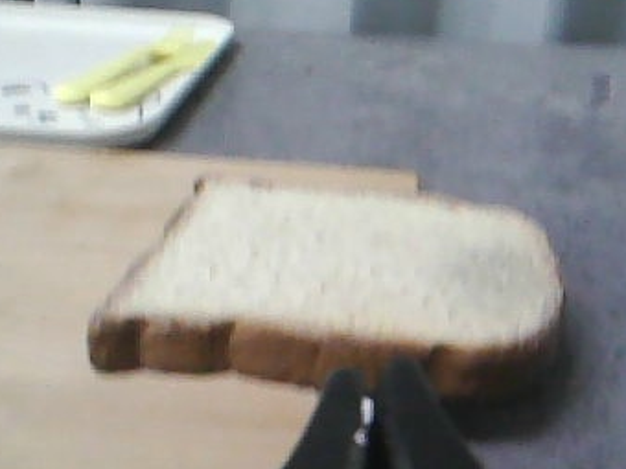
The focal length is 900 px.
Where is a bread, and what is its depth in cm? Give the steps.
Position in the image: (273, 282)
Endpoints: (128, 271), (562, 306)
Size in pixels = sqrt((562 - 128)^2 + (306 - 271)^2) = 435 px
Physical size ≈ 13.5 cm
Depth = focal length * physical size / size in pixels = 900 * 13.5 / 435 = 27.9 cm
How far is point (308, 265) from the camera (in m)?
0.29
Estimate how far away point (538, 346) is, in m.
0.26
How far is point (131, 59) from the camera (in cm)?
58.1
